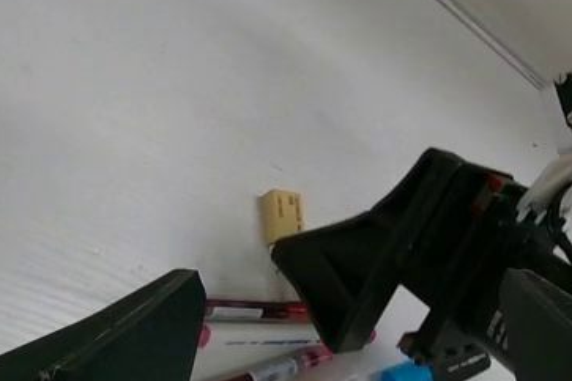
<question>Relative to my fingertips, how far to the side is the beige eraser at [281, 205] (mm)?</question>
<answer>50 mm left</answer>
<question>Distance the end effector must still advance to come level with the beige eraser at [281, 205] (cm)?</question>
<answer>16 cm</answer>
